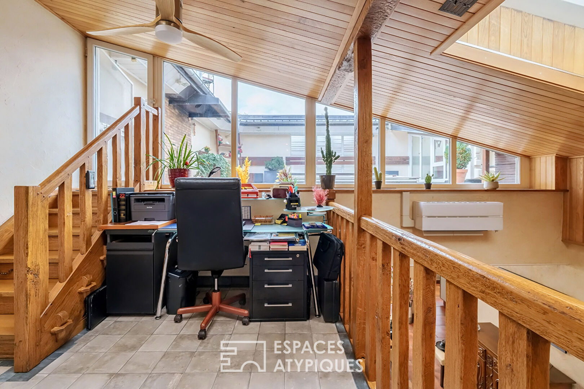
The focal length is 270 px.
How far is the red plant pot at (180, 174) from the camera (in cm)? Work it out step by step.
Endpoints: (168, 175), (190, 175)
True size ≈ 25.0 cm
Apparent size = 190 - 168 = 22 px
Distance from the camera = focal length · true size / apparent size = 270 · 25.0 / 22 = 306.8 cm
